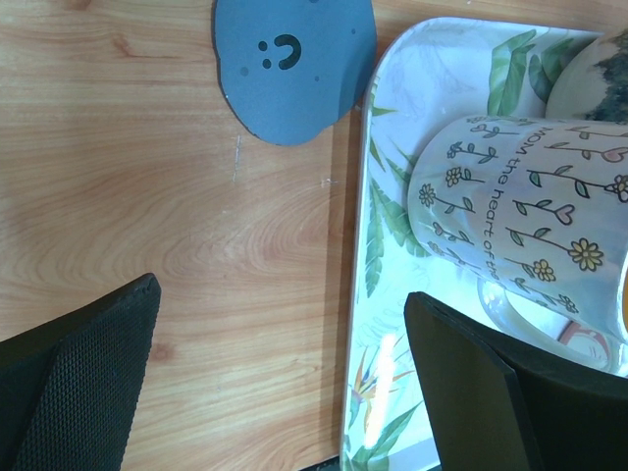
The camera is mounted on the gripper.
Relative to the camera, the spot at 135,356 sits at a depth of 12cm.
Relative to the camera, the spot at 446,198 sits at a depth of 22cm.
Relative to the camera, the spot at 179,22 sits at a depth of 17cm.
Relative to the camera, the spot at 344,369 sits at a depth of 28cm.
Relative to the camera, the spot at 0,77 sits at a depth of 14cm.
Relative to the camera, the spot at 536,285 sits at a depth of 18cm.
